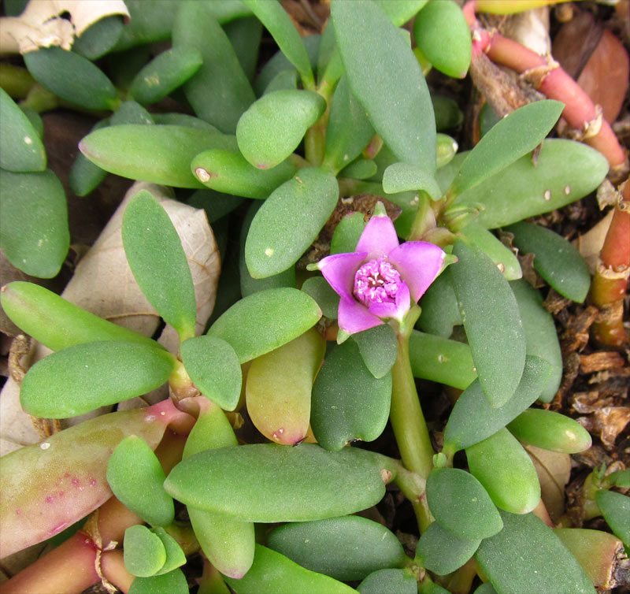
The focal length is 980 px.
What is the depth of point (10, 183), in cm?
14.6
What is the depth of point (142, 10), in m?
0.159
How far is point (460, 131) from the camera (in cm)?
18.0
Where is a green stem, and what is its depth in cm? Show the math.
Location: (410, 417)
Edges: (412, 307), (423, 531)
Span in pixels = √((423 - 412)² + (531 - 307)²) = 224 px
Real span ≈ 3.2 cm
Depth = focal length × real span / span in pixels = 980 × 3.2 / 224 = 14.0 cm
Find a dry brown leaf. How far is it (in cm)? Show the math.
Location: (551, 477)
Edges: (546, 450), (559, 518)
Span in pixels = √((559 - 546)² + (518 - 450)²) = 69 px
Real span ≈ 1.1 cm
Depth = focal length × real span / span in pixels = 980 × 1.1 / 69 = 15.6 cm
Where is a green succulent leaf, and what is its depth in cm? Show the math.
Location: (278, 481)
Edges: (164, 483), (383, 483)
Span in pixels = 383 - 164 = 219 px
Real span ≈ 2.8 cm
Depth = focal length × real span / span in pixels = 980 × 2.8 / 219 = 12.5 cm
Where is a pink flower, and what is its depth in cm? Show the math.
Location: (381, 276)
Edges: (339, 307), (427, 243)
Span in pixels = √((427 - 339)² + (307 - 243)²) = 109 px
Real span ≈ 1.5 cm
Depth = focal length × real span / span in pixels = 980 × 1.5 / 109 = 13.5 cm
